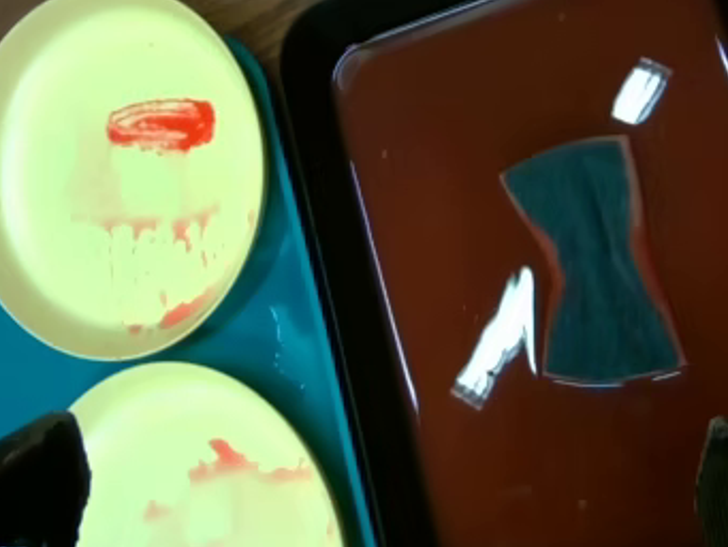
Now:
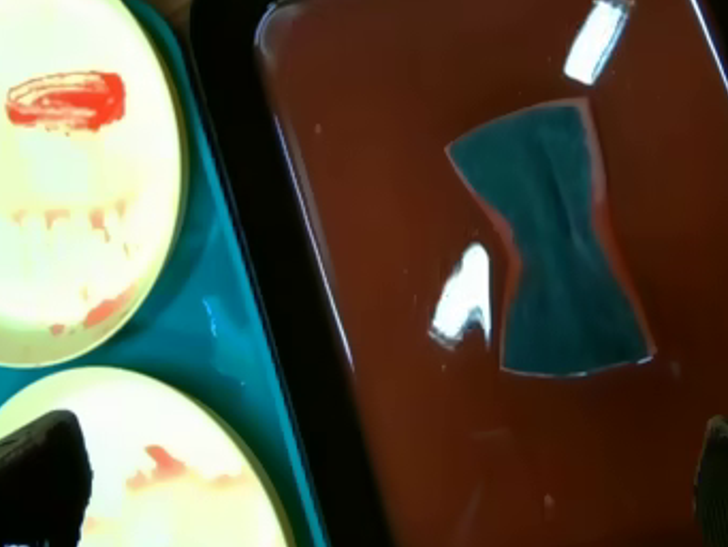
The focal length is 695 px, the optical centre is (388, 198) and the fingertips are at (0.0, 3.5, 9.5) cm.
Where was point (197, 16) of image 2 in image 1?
[287, 53]
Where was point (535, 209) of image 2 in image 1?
[579, 230]
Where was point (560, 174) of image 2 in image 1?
[602, 200]
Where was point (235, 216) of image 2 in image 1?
[310, 229]
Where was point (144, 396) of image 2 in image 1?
[210, 391]
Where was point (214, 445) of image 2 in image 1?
[274, 440]
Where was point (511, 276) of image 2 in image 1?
[554, 290]
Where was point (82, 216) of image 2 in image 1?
[167, 228]
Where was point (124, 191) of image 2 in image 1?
[207, 206]
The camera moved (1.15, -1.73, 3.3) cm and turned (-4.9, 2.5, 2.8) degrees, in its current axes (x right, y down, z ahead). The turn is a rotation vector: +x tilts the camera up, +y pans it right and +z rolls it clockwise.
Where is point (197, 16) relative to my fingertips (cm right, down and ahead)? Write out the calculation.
Match in image 1: (287, 53)
Lens distortion: small
Without the rotation = (287, 53) rotated by (4.9, -2.5, -2.8) degrees = (245, -6)
Parallax in x = 245 - 197 = 48 px
Pixels from centre = 245 - 388 = -143 px
Depth = (focal length · move right - pixels from centre · move ahead) / parallax = (695 · 1.15 - (-143) · 3.3) / 48 = (799.25 - (-471.9)) / 48 = 1271.15 / 48 = 26.5 cm
Right of the camera = (x - centre x) · depth / focal length = (197 - 388) · 26.5 / 695 = -7.3 cm
Down from the camera = (y - centre y) · depth / focal length = (16 - 198) · 26.5 / 695 = -6.9 cm
From the fingertips = (right, down, depth) - fingertips = (-7.3, -6.9, 26.5) - (0.0, 3.5, 9.5) = (-7.3, -10.4, 17.0) cm
Between the fingers? no
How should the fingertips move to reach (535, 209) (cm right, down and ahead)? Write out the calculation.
Match in image 1: (579, 230)
Lens distortion: small
Without the rotation = (579, 230) rotated by (4.9, -2.5, -2.8) degrees = (547, 162)
Parallax in y = 162 - 209 = -47 px
Pixels from centre = 162 - 198 = -36 px
Depth = (focal length · move down - pixels from centre · move ahead) / parallax = (695 · (-1.73) - (-36) · 3.3) / (-47) = (-1202.35 - (-118.8)) / (-47) = -1083.55 / (-47) = 23.1 cm
Right of the camera = (x - centre x) · depth / focal length = (535 - 388) · 23.1 / 695 = 4.9 cm
Down from the camera = (y - centre y) · depth / focal length = (209 - 198) · 23.1 / 695 = 0.4 cm
From the fingertips = (right, down, depth) - fingertips = (4.9, 0.4, 23.1) - (0.0, 3.5, 9.5) = (4.9, -3.1, 13.6) cm
Between the fingers? no
